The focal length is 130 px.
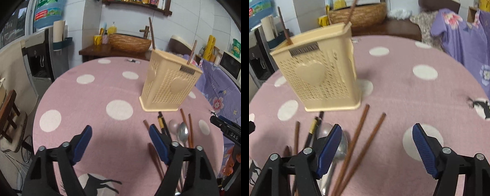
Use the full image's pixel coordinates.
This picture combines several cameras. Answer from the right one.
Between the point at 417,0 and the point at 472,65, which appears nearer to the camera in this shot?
the point at 472,65

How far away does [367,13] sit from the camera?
22.50 inches

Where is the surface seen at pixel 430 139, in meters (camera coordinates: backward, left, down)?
(-0.083, -0.045, 0.031)

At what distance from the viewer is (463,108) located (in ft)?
0.704

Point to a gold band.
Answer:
(311, 132)

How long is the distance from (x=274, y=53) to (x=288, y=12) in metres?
0.824

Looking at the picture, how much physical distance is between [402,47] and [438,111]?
300 millimetres

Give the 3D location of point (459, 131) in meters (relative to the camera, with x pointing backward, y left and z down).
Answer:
(-0.183, -0.163, 0.065)

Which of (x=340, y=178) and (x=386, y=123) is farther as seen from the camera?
(x=386, y=123)

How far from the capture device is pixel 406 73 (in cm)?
32.0

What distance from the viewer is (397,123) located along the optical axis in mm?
221

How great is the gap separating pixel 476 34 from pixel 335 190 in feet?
2.701

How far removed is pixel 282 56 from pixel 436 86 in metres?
0.324

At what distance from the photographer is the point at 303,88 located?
0.710 ft

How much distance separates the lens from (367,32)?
60.7 cm

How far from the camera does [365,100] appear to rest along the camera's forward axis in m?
0.272

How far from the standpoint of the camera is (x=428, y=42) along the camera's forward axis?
0.549 m

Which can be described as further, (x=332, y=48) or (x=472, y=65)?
(x=472, y=65)
